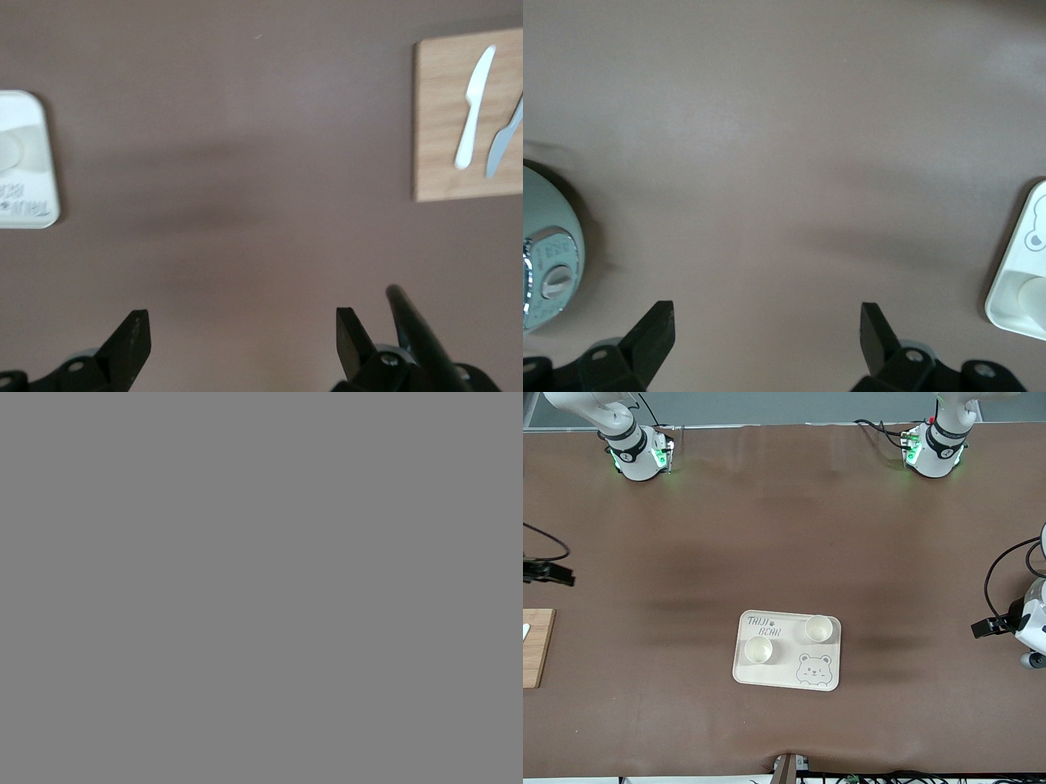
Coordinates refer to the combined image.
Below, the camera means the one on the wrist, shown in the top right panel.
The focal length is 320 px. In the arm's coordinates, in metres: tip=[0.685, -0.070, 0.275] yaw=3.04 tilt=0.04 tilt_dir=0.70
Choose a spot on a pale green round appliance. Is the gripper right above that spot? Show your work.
Pale green round appliance: at (543, 261)
Where the gripper would land: (785, 220)
Gap right in the picture ≈ -0.272 m
Gap up in the picture ≈ -0.025 m
Picture right, in the arm's axes = (cos(yaw), sin(yaw)) = (cos(3.04), sin(3.04)) = (-0.995, 0.101)
Picture up, in the arm's axes = (-sin(yaw), cos(yaw)) = (-0.101, -0.995)
Move = gap right * picture right + gap up * picture up = -0.272 * (-0.995, 0.101) + (-0.025) * (-0.101, -0.995) = (0.273, -0.003) m
Goal = tip + move = (0.685, -0.070) + (0.273, -0.003) = (0.958, -0.073) m
Length of the move = sqrt(0.273^2 + (-0.003)^2) = 0.273 m
Lined up (within 0.02 m)? 0.273 >= 0.02, so no
